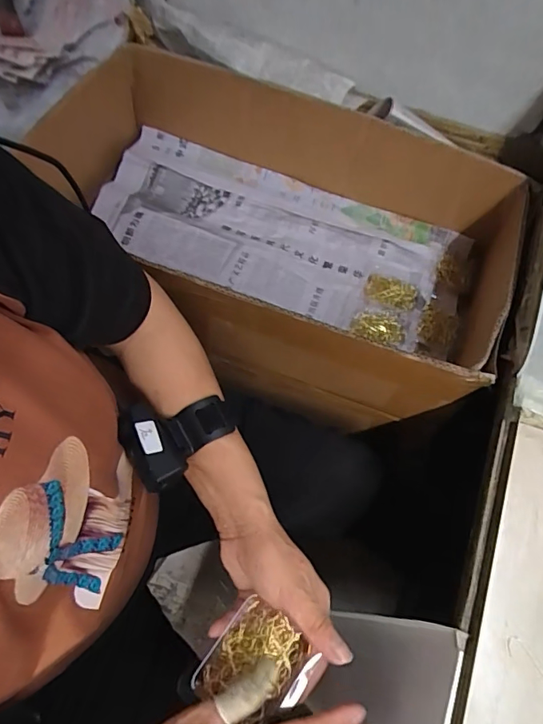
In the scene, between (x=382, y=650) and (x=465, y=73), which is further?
(x=465, y=73)

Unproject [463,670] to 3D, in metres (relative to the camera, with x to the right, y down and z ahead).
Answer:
(0.138, 0.223, 0.335)

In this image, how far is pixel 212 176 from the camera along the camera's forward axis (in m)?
0.716

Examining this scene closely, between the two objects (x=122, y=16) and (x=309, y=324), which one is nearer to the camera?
(x=309, y=324)

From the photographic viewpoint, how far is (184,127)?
2.329 ft

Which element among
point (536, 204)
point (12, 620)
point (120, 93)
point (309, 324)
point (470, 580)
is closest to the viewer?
point (12, 620)

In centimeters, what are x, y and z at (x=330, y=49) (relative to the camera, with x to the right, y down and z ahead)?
(8.5, -45.2, 68.5)

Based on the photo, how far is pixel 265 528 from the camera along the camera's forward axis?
0.349 metres

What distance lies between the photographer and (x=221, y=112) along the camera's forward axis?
661mm

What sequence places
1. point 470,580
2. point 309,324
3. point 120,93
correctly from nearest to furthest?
point 470,580 → point 309,324 → point 120,93

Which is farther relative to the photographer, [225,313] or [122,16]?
[122,16]

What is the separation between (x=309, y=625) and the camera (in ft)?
1.070

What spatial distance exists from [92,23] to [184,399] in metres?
0.556

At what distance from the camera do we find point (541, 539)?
37.5 cm

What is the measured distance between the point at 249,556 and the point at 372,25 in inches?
26.97

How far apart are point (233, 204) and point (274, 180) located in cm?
7.8

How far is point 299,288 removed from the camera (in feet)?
2.166

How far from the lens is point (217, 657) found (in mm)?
343

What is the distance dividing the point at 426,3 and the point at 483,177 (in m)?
0.226

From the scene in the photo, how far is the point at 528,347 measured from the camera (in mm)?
454

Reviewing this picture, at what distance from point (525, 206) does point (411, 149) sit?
0.529 ft

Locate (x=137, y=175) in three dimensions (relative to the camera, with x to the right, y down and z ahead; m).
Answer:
(-0.200, -0.278, 0.697)

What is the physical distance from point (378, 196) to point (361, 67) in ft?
0.587
